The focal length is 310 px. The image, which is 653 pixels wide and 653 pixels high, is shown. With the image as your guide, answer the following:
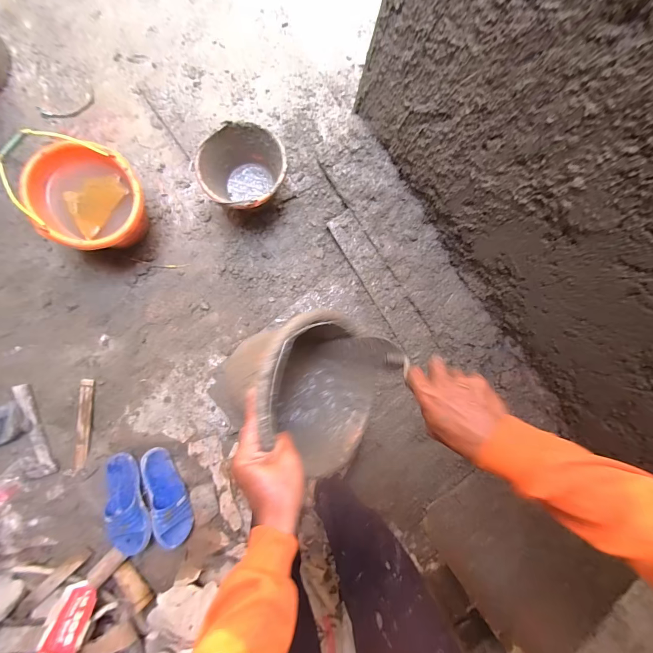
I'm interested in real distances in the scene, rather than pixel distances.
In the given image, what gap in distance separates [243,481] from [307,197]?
897 mm

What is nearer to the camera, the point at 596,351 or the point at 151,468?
the point at 596,351

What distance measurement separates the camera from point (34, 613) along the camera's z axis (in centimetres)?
90.6

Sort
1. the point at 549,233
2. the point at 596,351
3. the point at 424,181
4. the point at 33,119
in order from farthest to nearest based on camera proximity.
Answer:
the point at 33,119 > the point at 424,181 > the point at 596,351 > the point at 549,233

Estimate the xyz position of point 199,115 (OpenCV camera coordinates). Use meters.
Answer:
(-0.403, -0.670, 0.975)

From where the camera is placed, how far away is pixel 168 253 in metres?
0.997

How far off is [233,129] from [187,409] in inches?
33.12

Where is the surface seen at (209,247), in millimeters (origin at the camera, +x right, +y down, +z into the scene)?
(-381, -258, 1003)

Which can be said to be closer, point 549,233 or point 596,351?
point 549,233

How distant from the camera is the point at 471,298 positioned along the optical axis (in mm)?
990

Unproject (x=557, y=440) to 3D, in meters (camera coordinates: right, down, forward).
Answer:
(0.231, 0.114, 0.306)

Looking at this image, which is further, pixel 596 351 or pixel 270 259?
pixel 270 259

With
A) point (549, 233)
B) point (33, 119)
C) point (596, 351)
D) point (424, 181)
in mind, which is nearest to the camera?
point (549, 233)

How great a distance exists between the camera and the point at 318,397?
0.582m

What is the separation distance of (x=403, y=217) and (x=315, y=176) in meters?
0.318

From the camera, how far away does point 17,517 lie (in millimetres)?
938

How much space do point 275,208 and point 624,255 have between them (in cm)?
87.6

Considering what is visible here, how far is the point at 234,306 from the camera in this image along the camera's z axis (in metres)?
1.002

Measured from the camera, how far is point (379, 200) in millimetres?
954

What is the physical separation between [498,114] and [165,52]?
3.432 ft

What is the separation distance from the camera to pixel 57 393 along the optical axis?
974 mm

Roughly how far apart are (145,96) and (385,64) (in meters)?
0.771

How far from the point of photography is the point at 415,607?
1.623ft
